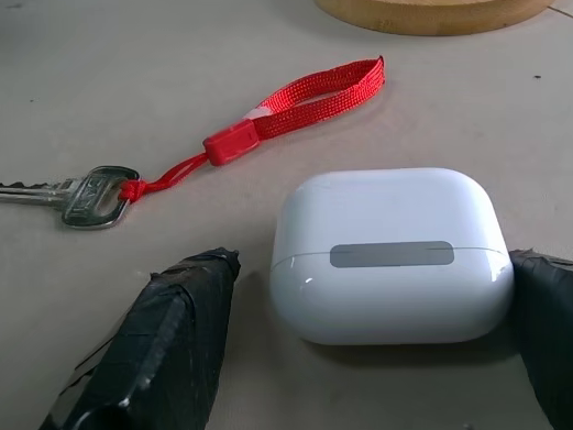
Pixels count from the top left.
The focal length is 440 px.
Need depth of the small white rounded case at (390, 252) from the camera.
The depth is 0.086 m.
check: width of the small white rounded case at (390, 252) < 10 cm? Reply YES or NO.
YES
